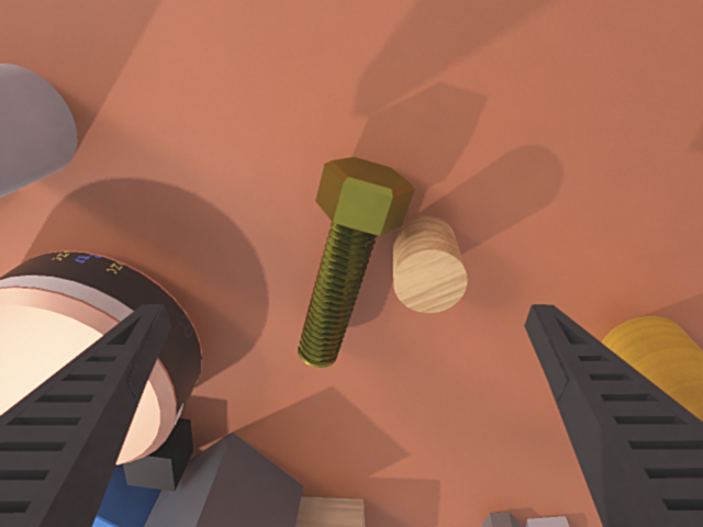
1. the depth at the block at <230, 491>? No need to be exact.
195 millimeters.
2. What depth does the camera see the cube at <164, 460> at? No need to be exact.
194 millimeters.
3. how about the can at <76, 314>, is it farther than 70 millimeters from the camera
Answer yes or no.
Yes.
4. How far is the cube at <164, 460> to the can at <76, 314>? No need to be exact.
85 millimeters.
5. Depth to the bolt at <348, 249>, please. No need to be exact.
142 millimeters.
